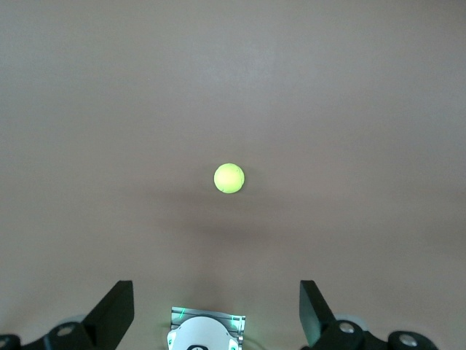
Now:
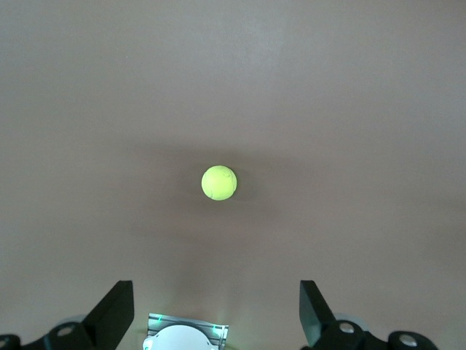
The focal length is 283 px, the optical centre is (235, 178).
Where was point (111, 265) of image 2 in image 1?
[137, 261]
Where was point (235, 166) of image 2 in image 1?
[242, 163]
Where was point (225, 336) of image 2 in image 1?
[243, 328]
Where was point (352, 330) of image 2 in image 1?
on the gripper
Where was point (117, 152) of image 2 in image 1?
[142, 158]
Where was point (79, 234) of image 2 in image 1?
[109, 233]
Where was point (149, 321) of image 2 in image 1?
[172, 315]
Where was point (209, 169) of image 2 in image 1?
[220, 166]
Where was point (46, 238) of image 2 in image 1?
[81, 238]
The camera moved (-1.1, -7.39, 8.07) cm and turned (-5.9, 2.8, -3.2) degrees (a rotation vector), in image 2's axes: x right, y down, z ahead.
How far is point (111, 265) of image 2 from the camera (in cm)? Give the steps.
In image 1: (137, 261)
Lens distortion: small
Without the rotation = (137, 261) rotated by (5.9, -2.8, 3.2) degrees = (120, 226)
Parallax in y = 226 - 265 = -39 px
Pixels from centre = 226 - 178 = 48 px
Depth = (focal length * move down - pixels from centre * move ahead) / parallax = (283 * (-7.39) - 48 * 8.07) / (-39) = (-2091.37 - 387.36) / (-39) = -2478.73 / (-39) = 63.6 cm
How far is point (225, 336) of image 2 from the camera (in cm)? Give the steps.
In image 1: (243, 328)
Lens distortion: small
Without the rotation = (243, 328) rotated by (5.9, -2.8, 3.2) degrees = (222, 292)
Parallax in y = 292 - 336 = -44 px
Pixels from centre = 292 - 178 = 114 px
Depth = (focal length * move down - pixels from centre * move ahead) / parallax = (283 * (-7.39) - 114 * 8.07) / (-44) = (-2091.37 - 919.98) / (-44) = -3011.35 / (-44) = 68.4 cm
